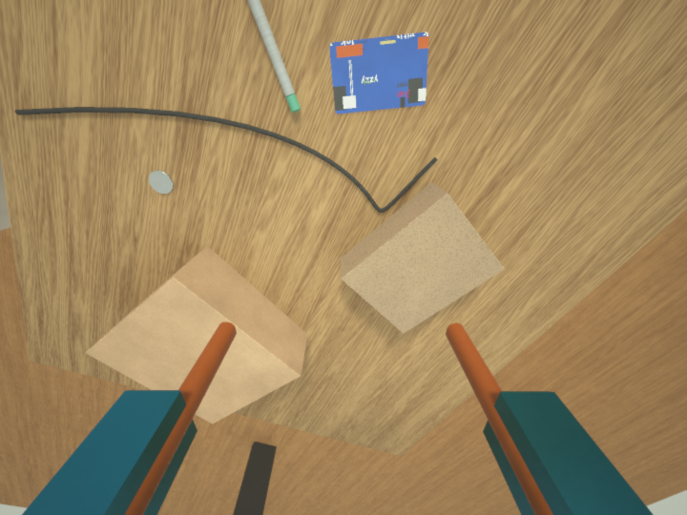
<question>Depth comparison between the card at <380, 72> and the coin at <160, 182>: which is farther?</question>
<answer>The coin sits farther back.</answer>
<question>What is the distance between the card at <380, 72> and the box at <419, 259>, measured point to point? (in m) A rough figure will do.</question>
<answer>My estimate is 0.18 m.</answer>
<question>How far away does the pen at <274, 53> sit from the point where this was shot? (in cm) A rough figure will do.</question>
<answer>It's about 22 cm away.</answer>
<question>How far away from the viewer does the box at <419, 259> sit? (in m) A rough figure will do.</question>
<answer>It's roughly 0.27 m from the lens.</answer>
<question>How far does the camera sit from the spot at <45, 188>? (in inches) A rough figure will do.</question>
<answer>Around 11 in.</answer>
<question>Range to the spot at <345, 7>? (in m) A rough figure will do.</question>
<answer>Roughly 0.21 m.</answer>
